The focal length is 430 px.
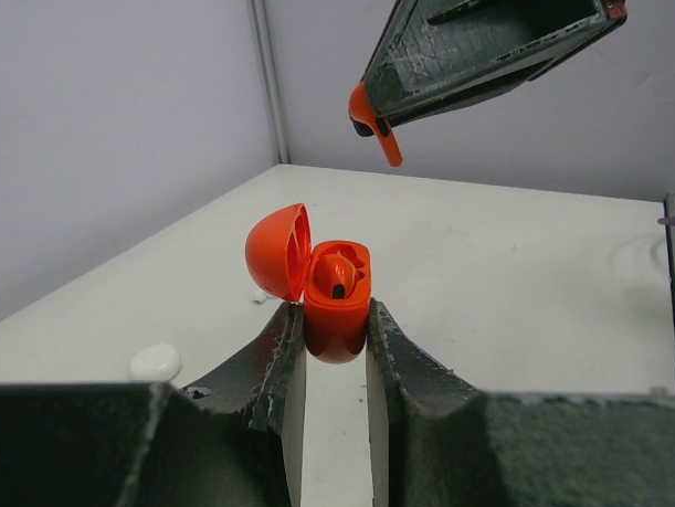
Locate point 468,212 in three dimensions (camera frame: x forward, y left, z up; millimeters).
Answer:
(660, -200, 62)

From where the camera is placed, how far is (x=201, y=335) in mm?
473

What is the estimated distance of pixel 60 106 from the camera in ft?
1.886

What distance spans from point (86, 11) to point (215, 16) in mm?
242

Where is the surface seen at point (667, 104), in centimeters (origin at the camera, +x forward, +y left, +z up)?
(60.3, -46.2, 20.9)

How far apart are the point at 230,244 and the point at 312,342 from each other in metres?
0.542

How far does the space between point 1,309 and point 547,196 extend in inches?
31.23

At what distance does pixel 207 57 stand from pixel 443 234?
1.718ft

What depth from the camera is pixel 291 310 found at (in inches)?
5.16

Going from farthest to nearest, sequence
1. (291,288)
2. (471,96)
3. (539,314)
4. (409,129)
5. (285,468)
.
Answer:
(409,129)
(539,314)
(471,96)
(291,288)
(285,468)

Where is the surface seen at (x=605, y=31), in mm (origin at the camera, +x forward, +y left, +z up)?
(143, -89, 74)

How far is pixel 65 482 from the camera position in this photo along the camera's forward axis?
30 millimetres

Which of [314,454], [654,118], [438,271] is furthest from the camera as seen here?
[654,118]

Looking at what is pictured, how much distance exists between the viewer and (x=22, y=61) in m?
0.530

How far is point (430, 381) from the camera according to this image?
81 mm

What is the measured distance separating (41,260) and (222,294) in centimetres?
26.9

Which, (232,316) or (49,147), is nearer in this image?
(232,316)

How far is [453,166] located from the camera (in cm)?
80.3

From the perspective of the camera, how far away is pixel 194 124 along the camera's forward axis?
0.770m

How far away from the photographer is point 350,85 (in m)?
0.833

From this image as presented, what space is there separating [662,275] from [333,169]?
1.931ft

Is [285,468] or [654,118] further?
[654,118]

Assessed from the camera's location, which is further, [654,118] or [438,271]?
[654,118]
